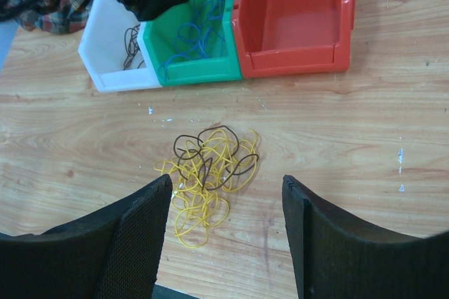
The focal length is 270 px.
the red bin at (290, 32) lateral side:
right
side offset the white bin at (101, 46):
205 mm to the left
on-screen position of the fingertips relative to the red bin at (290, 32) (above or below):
below
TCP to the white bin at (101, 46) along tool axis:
301 mm
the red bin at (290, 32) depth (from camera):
348 mm
